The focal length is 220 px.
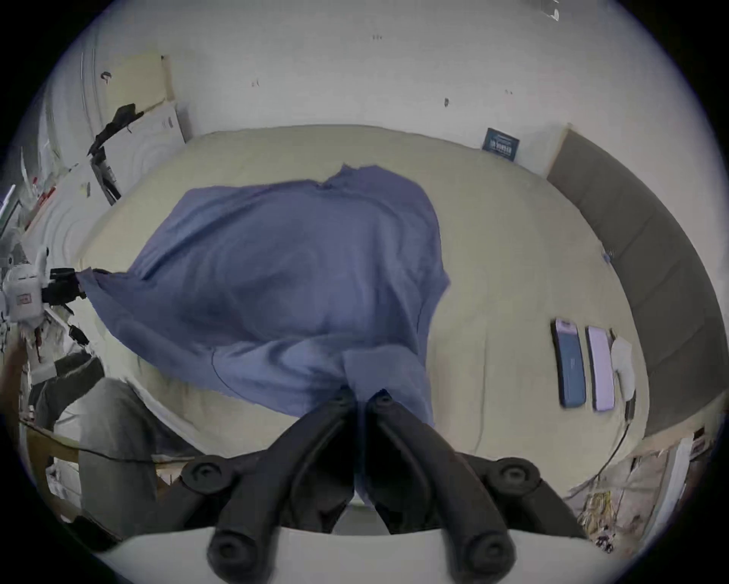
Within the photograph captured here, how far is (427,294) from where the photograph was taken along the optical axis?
288 mm

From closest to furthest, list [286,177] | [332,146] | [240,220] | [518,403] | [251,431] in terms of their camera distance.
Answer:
[251,431]
[518,403]
[240,220]
[286,177]
[332,146]

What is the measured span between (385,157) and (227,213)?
460 mm

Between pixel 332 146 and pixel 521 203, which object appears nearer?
pixel 521 203

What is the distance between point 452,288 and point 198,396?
0.385 metres

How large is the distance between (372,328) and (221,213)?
0.379 metres

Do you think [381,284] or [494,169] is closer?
[381,284]

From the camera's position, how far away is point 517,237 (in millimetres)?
384

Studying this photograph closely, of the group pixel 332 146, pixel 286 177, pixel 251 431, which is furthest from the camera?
pixel 332 146

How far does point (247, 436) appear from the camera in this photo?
0.189m

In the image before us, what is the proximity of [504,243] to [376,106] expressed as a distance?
890 millimetres

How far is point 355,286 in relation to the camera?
0.273m

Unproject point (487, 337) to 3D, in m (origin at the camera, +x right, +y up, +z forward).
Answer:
(0.169, -0.062, 0.263)

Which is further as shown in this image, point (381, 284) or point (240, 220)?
point (240, 220)

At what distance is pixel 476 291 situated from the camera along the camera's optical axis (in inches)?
11.90

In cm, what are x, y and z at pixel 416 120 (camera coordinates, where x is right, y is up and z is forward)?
(24.0, 80.1, 78.0)

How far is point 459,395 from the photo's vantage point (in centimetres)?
22.2

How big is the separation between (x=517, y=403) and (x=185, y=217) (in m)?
0.695

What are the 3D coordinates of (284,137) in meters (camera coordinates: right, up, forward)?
(-0.324, 0.627, 0.687)

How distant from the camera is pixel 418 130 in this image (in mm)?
819

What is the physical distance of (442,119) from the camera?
74.8cm

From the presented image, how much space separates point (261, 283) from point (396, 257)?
0.193 metres

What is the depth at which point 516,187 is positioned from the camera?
540 mm
